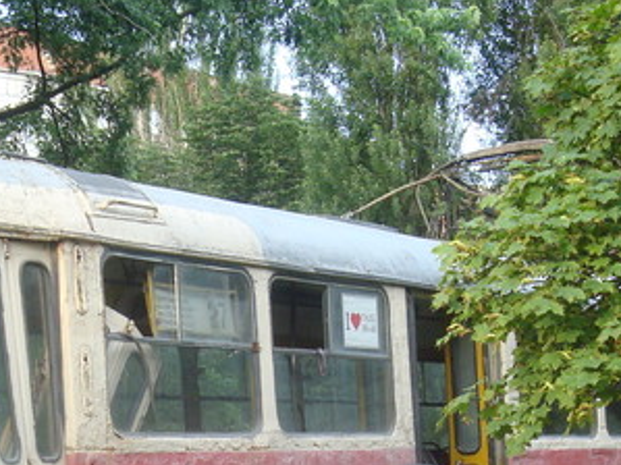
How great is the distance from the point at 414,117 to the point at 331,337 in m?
17.4

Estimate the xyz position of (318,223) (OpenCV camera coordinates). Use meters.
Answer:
(0.05, -0.05, 9.33)

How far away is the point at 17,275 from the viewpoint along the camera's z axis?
6983 mm

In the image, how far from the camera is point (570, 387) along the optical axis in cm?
622

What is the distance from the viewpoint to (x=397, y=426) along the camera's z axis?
9406mm

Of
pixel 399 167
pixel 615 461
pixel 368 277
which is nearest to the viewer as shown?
pixel 368 277

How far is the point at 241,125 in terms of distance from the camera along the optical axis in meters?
26.8

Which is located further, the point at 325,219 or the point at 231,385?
the point at 325,219

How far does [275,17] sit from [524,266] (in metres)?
10.3

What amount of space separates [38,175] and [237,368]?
1.58 meters

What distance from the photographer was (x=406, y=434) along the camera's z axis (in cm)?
944

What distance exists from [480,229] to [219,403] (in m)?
2.00

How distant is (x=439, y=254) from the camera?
22.2 ft

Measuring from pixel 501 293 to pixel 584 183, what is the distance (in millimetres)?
564

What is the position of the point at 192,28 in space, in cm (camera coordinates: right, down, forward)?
(-122, -210, 1618)

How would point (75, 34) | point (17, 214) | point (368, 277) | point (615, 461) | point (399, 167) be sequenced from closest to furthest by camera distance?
point (17, 214) < point (368, 277) < point (615, 461) < point (75, 34) < point (399, 167)

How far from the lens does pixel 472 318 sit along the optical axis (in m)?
6.67

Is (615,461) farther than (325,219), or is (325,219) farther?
(615,461)

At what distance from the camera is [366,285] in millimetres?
9436

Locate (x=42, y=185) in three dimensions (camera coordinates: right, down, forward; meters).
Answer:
(-1.25, -0.22, 7.26)

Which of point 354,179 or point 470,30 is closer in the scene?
point 470,30

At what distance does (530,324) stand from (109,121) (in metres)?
10.9

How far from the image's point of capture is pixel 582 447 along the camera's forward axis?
11.3m
